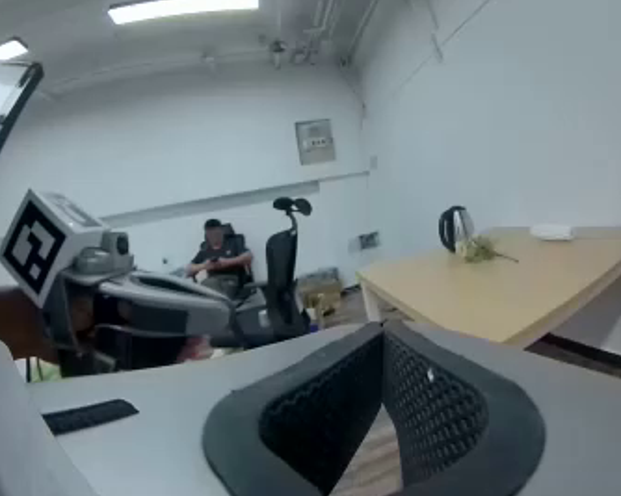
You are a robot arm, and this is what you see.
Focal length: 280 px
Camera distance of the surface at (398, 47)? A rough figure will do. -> approximately 2.0 metres
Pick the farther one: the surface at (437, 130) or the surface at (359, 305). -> the surface at (359, 305)
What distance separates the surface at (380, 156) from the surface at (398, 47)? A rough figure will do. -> approximately 1.3 metres
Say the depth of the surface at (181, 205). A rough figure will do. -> approximately 3.2 metres
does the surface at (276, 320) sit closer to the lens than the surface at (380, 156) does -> yes
